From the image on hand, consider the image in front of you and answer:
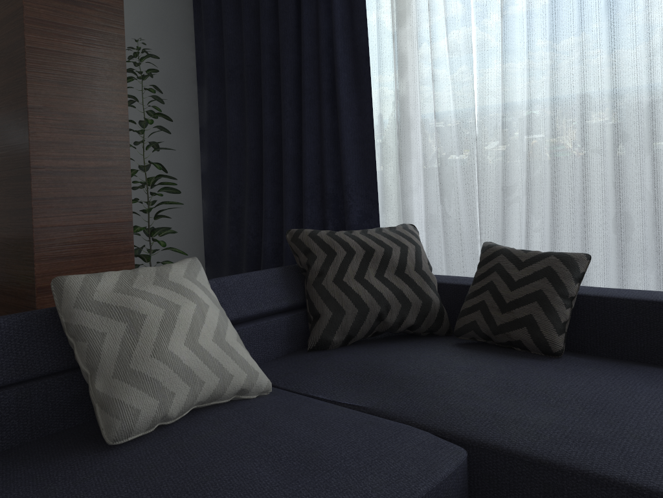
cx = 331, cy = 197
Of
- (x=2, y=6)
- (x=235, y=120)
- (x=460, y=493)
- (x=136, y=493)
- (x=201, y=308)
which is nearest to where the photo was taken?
(x=136, y=493)

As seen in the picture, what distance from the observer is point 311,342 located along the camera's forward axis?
80.8 inches

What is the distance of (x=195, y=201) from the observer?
4249 millimetres

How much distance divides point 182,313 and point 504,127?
184 cm

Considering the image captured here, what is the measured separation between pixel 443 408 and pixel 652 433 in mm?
470

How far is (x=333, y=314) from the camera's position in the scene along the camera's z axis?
206 cm

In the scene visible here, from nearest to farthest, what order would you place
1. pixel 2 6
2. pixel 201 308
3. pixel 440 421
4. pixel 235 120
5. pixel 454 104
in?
pixel 440 421
pixel 201 308
pixel 2 6
pixel 454 104
pixel 235 120

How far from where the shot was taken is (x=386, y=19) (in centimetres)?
327

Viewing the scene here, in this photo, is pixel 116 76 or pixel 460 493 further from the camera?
pixel 116 76

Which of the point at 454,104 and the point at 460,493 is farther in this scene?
the point at 454,104

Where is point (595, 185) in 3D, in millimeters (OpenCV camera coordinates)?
(1177, -54, 2552)

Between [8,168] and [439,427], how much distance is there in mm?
2154

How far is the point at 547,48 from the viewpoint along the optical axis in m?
2.69

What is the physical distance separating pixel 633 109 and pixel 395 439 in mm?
1860

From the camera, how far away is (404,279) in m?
2.18

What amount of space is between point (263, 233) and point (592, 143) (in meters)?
2.09

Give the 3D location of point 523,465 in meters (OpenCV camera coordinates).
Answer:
(0.42, 0.58, 1.24)

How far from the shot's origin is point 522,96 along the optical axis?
278 cm

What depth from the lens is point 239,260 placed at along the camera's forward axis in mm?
4058

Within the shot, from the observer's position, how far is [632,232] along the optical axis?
2.44 metres

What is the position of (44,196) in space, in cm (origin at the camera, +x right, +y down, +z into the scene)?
(-121, 0, 242)

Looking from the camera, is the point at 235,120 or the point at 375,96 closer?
the point at 375,96

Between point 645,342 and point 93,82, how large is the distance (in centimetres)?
243
